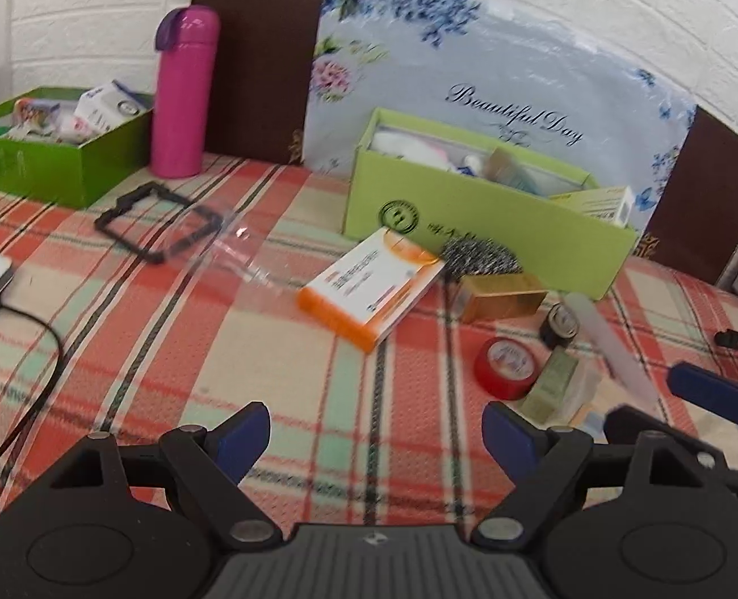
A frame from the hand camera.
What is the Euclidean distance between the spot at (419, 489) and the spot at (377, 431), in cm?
My estimate is 4.4 centimeters.
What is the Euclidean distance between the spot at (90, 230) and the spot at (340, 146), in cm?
My estimate is 30.2 centimeters.
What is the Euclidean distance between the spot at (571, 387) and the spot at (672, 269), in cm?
My estimate is 41.7 centimeters.
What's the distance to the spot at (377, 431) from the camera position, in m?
Somewhere near 0.245 meters.
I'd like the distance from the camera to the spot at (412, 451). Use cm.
It's 23.9 centimeters away.
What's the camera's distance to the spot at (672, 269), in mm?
Roughly 537 millimeters from the viewpoint.
